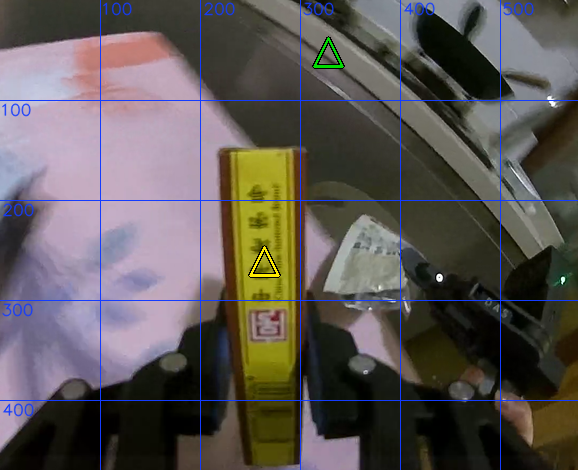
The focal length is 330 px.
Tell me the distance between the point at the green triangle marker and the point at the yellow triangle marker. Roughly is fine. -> approximately 54 cm
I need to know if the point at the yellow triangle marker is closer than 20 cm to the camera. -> yes
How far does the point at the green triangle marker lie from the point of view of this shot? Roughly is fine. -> approximately 51 cm
